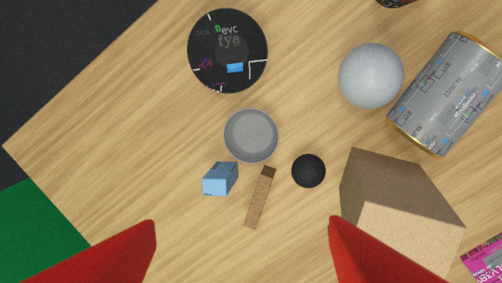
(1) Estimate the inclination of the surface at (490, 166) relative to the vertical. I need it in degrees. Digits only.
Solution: 90
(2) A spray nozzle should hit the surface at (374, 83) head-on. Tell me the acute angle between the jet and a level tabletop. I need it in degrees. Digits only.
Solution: 82
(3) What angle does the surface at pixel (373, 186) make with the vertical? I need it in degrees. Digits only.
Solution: 0
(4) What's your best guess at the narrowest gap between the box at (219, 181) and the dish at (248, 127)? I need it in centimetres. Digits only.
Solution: 0.8
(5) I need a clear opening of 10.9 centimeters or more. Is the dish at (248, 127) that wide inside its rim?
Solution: Nope
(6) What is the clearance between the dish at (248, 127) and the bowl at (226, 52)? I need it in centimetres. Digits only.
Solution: 2.1
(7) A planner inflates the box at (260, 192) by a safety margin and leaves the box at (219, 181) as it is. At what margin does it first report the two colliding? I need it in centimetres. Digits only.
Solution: 2.5
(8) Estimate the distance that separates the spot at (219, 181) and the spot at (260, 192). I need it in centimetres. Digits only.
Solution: 5.5
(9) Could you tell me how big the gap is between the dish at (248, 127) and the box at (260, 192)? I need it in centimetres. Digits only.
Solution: 0.8
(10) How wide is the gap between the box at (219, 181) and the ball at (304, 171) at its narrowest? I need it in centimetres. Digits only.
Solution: 6.6
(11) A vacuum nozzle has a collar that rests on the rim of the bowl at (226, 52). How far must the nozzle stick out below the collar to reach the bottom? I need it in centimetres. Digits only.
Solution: 2.4
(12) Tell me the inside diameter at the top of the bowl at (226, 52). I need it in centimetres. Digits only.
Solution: 8.6
